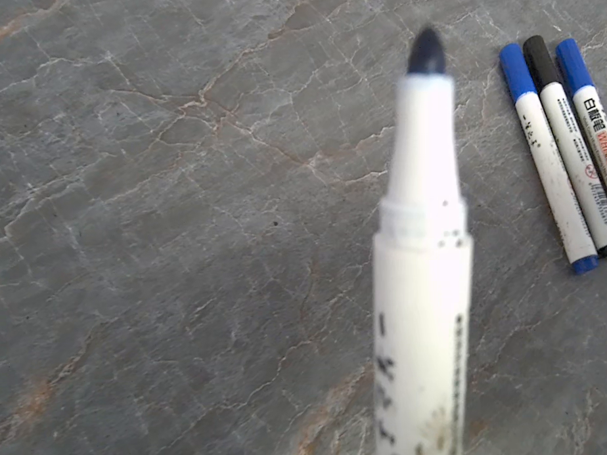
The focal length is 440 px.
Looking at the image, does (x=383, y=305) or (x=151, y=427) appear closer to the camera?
(x=383, y=305)

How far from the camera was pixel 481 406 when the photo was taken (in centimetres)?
19.4

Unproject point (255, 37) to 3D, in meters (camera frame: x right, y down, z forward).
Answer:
(-0.023, -0.101, 0.278)

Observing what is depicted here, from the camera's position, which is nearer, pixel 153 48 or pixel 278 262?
pixel 278 262

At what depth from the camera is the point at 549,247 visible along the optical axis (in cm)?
22.2

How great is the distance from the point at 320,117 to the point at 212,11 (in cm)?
8.9

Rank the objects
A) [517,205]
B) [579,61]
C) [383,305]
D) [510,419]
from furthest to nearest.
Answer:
[579,61] → [517,205] → [510,419] → [383,305]

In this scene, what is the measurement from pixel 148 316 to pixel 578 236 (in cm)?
21.5

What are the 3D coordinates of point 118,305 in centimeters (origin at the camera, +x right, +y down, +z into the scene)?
(-8.0, 3.4, 22.2)

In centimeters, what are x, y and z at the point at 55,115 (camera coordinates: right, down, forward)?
(-11.8, -5.0, 26.1)

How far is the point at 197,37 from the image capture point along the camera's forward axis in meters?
0.28

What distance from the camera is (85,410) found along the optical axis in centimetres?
20.6

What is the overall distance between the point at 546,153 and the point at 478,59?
7.6cm

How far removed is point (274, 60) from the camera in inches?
10.69

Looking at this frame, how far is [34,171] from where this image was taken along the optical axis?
24.9 cm

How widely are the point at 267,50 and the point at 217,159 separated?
7.1cm

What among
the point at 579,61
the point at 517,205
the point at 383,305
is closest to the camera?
the point at 383,305

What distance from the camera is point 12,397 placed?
0.688ft

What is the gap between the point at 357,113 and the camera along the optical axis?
25.7 cm

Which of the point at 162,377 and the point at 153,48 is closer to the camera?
the point at 162,377

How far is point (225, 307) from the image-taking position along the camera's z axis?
21.9 cm

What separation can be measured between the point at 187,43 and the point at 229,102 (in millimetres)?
42

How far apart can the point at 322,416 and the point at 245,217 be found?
99 millimetres
